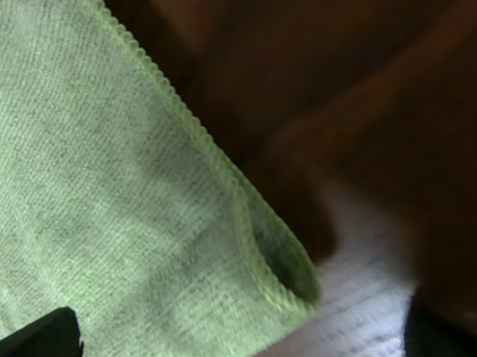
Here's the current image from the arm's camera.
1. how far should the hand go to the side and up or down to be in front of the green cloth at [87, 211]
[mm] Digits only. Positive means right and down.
-55, -12
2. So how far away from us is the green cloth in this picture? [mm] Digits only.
134
